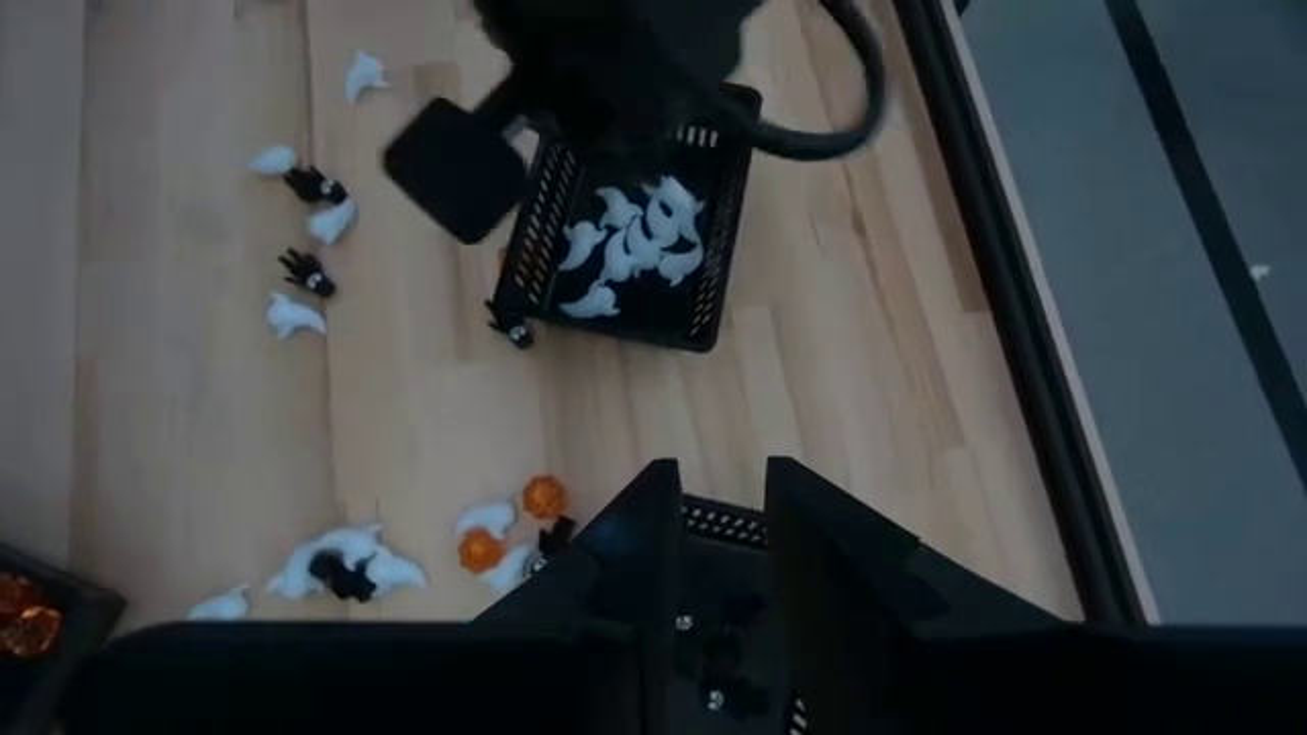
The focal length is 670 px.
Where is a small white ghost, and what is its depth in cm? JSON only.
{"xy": [293, 317], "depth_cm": 37.6}
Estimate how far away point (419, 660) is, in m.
0.036
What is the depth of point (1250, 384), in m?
1.360
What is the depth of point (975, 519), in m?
0.369
